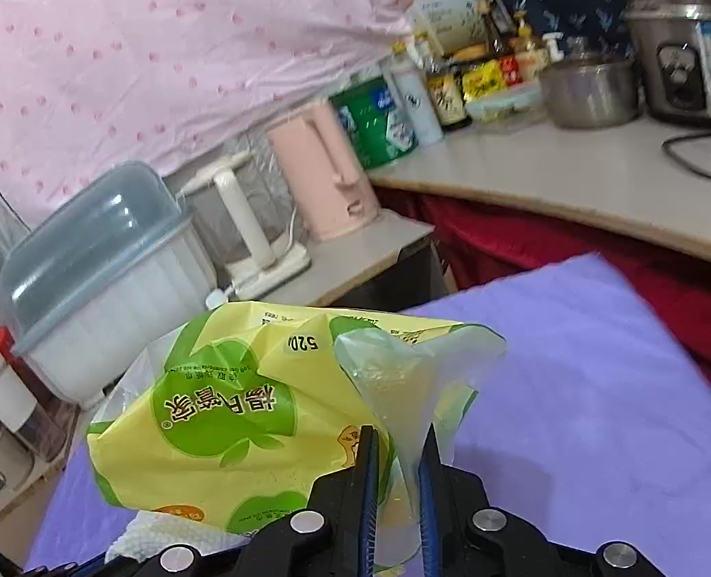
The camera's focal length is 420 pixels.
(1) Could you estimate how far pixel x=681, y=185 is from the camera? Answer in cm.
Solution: 34 cm
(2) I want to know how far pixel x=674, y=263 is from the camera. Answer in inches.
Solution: 15 in
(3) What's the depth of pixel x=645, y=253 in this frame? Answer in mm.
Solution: 403 mm
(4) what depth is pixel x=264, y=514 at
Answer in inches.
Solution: 6 in
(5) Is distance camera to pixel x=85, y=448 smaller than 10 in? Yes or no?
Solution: no
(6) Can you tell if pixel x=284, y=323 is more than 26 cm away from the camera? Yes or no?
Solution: no
